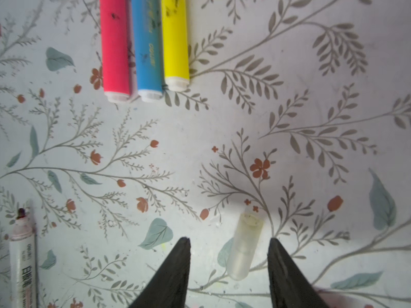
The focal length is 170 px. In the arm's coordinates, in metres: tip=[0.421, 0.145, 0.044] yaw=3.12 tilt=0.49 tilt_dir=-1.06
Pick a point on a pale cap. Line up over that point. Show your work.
Pale cap: at (245, 248)
Spot straight below the gripper: (236, 226)
Error right in the picture ≈ 0.006 m
Error up in the picture ≈ -0.012 m
Picture right, in the arm's axes = (cos(yaw), sin(yaw)) = (cos(3.12), sin(3.12)) = (-1.000, 0.022)
Picture up, in the arm's axes = (-sin(yaw), cos(yaw)) = (-0.022, -1.000)
Move = error right * picture right + error up * picture up = 0.006 * (-1.000, 0.022) + (-0.012) * (-0.022, -1.000) = (-0.006, 0.012) m
Target = tip + move = (0.421, 0.145) + (-0.006, 0.012) = (0.415, 0.157) m
Distance to move = sqrt((-0.006)^2 + 0.012^2) = 0.013 m
Lined up before moving (within 0.02 m)? 0.013 < 0.02, so yes
